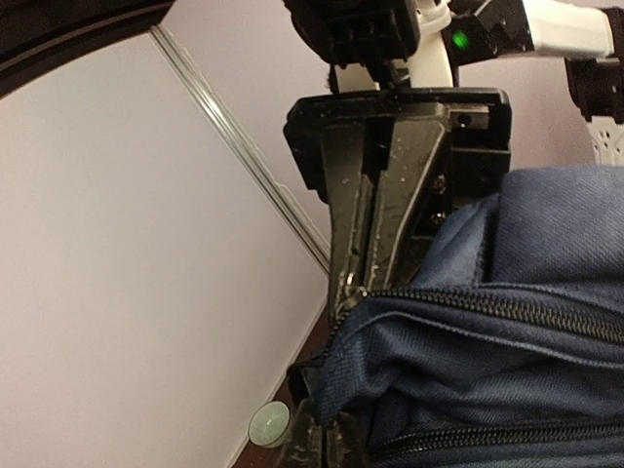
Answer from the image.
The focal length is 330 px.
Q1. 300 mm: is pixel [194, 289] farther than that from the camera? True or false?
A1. True.

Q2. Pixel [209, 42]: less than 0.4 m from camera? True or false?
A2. False.

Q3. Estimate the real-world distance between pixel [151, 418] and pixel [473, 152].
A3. 73.1 cm.

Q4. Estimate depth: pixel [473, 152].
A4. 12.9 cm.

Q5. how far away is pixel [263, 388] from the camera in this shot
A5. 78.2 cm.

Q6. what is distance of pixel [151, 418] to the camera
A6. 56.4 cm.

